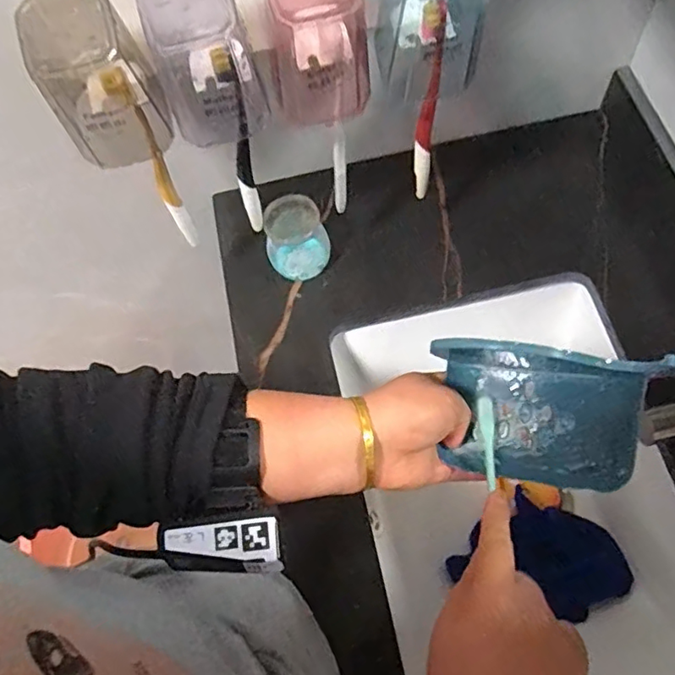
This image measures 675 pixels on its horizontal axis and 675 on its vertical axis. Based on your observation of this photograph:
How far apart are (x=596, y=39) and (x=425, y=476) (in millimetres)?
489

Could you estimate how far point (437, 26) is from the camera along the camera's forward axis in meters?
0.42

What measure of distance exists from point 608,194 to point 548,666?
0.51m

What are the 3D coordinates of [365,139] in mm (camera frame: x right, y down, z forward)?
(31, -209, 633)

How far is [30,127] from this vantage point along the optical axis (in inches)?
22.67

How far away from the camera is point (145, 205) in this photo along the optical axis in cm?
69.4

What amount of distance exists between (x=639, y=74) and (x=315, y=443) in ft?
1.77

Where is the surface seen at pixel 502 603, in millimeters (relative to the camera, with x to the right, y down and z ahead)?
(88, 142, 294)

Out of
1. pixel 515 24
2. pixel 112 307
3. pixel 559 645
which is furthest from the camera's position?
pixel 112 307

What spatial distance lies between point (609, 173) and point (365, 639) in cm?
53.1

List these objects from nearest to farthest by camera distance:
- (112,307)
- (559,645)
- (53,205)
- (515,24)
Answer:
(559,645), (515,24), (53,205), (112,307)

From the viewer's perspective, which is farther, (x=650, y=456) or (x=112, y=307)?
(x=112, y=307)

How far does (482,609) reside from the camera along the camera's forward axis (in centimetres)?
29.4

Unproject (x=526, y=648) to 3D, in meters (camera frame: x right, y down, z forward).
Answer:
(0.098, 0.162, 0.283)

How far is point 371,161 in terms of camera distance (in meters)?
0.66

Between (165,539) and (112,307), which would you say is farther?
(112,307)

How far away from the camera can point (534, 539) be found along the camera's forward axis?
601 mm

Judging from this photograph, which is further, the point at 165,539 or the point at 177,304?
the point at 177,304

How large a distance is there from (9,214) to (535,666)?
0.66m

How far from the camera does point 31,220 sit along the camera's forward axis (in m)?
0.66

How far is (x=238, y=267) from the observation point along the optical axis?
0.62 meters

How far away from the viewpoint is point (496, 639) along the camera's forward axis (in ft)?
0.94

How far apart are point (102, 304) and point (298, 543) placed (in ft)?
1.44
